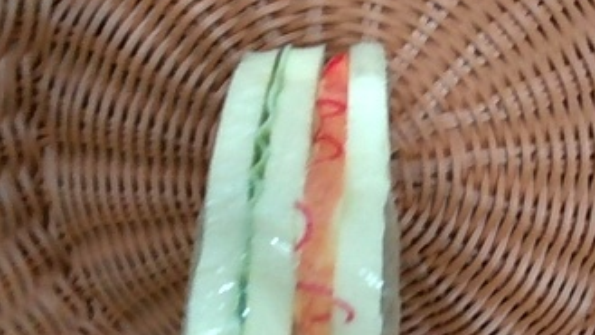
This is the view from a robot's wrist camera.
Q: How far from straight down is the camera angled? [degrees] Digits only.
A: 13
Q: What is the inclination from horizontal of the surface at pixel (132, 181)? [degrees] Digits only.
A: 4
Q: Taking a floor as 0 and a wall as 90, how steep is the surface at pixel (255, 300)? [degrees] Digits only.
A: 44
